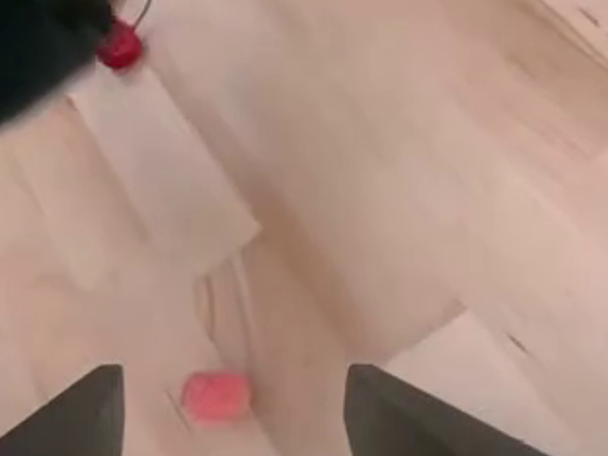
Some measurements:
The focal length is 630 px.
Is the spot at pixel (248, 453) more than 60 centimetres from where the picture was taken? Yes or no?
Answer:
No.
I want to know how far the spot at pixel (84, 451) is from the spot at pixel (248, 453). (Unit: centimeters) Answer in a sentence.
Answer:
A string stretched from the spot at pixel (84, 451) to the spot at pixel (248, 453) would measure 19.6 centimetres.
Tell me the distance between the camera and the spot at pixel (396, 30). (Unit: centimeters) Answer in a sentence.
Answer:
The camera is separated from the spot at pixel (396, 30) by 29.7 centimetres.
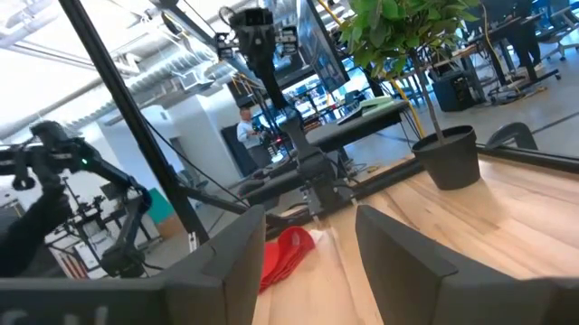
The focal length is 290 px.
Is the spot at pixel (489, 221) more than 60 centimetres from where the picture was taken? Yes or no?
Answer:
No.
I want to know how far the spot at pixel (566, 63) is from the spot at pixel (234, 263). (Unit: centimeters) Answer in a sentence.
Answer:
A string stretched from the spot at pixel (566, 63) to the spot at pixel (234, 263) would measure 607.3 centimetres.
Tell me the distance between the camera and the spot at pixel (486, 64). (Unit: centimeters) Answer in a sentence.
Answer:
The camera is separated from the spot at pixel (486, 64) by 403.3 centimetres.
